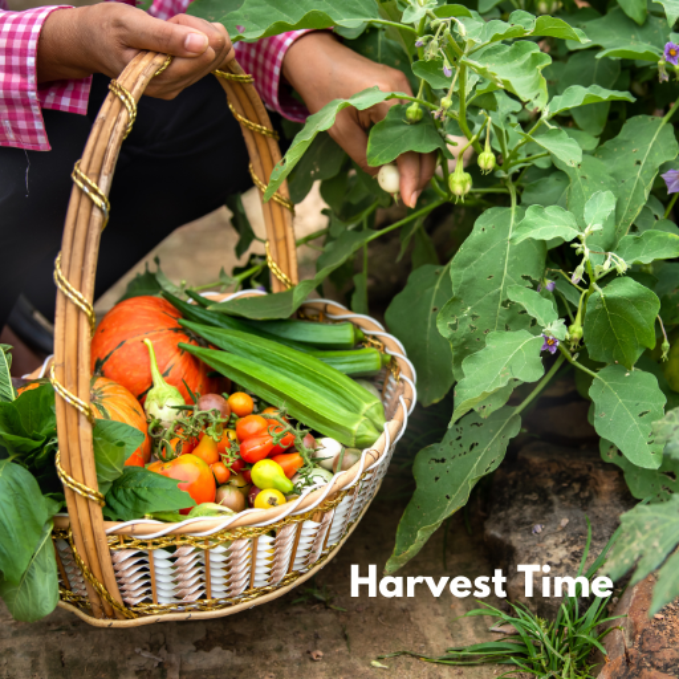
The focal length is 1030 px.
<question>Could you estimate how far the stone @ (551, 515) is from the camera?</question>
<answer>Its depth is about 88 cm.</answer>
<question>If you measured the okra pod @ (333, 358) with a tape, what would you get along its longest side?</question>
<answer>Looks like 20 cm.</answer>
<question>Next: overall length of the wicker basket.</question>
<answer>Roughly 40 cm at its longest.</answer>
<question>I need the width of the wicker basket.</question>
<answer>It's about 26 cm across.</answer>
<question>Tell me if the stone @ (551, 515) is wider than 30 cm.</question>
<answer>No</answer>
